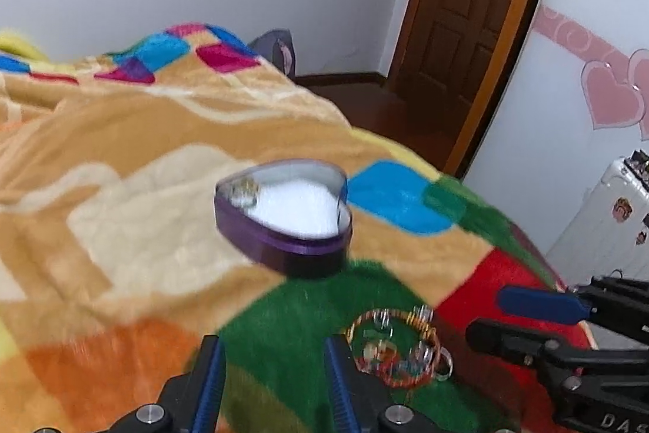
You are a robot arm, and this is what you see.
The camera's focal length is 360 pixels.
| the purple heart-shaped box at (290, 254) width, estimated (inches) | 3.6 |
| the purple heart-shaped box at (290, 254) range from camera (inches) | 8.7 |
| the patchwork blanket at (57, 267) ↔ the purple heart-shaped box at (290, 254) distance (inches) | 6.2 |
